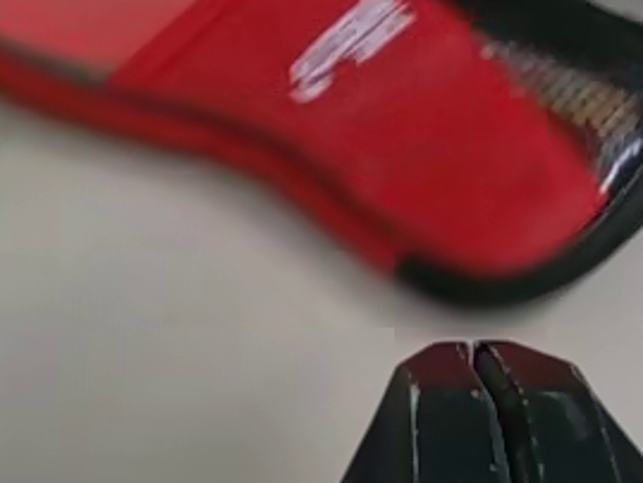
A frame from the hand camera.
[INFO] the surface at <522, 378> distance from lens (centimetres): 7.9
[INFO] depth of the surface at <319, 44> (centimetres): 23.3
[INFO] the surface at <376, 321> camera range (centimetres): 20.8
[INFO] depth margin the surface at <338, 192> over the surface at <359, 472> (centimetres): 14.4
